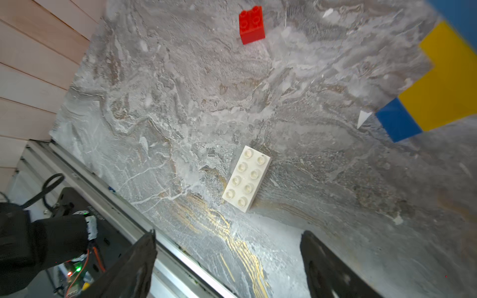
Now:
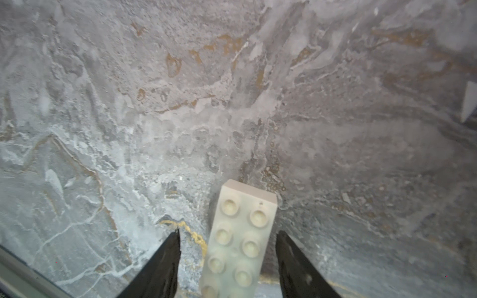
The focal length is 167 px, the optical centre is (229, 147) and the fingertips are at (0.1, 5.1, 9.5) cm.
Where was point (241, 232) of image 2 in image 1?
[251, 166]
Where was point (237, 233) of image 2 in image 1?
[248, 167]
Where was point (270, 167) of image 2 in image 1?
[265, 143]
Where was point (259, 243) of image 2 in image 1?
[259, 172]
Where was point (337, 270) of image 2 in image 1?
[294, 199]
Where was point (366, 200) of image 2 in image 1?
[311, 163]
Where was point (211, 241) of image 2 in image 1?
[234, 171]
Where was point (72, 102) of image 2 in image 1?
[164, 102]
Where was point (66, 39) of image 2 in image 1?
[168, 70]
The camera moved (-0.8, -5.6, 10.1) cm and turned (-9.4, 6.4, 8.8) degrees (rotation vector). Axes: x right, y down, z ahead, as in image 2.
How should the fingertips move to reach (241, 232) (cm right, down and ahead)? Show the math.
Match in image 1: (251, 166)
Lens distortion: small
Without the rotation = (251, 166) rotated by (9.4, -6.4, -8.8) degrees = (233, 136)
Disparity in y = 136 - 232 = -96 px
Pixels from centre = 136 - 147 = -11 px
Depth = (focal length * move down - pixels from centre * move ahead) / disparity = (167 * (-5.6) - (-11) * 10.1) / (-96) = (-935.2 - (-111.1)) / (-96) = -824.1 / (-96) = 8.6 cm
Right of the camera ≈ 0.7 cm
Down from the camera ≈ 4.1 cm
From the fingertips = (right, down, depth) - fingertips = (0.7, 4.1, 8.6) - (0.1, 5.1, 9.5) = (0.6, -1.0, -0.9) cm
Between the fingers? maybe
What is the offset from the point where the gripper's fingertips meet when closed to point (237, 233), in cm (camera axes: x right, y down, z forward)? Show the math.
Match in image 1: (248, 167)
Lens distortion: small
Without the rotation = (248, 167) rotated by (9.4, -6.4, -8.8) degrees = (230, 138)
Disparity in y = 138 - 233 = -95 px
Pixels from centre = 138 - 147 = -9 px
Depth = (focal length * move down - pixels from centre * move ahead) / disparity = (167 * (-5.6) - (-9) * 10.1) / (-95) = (-935.2 - (-90.9)) / (-95) = -844.3 / (-95) = 8.9 cm
Right of the camera ≈ 0.4 cm
Down from the camera ≈ 4.3 cm
From the fingertips = (right, down, depth) - fingertips = (0.4, 4.3, 8.9) - (0.1, 5.1, 9.5) = (0.3, -0.8, -0.6) cm
Between the fingers? yes
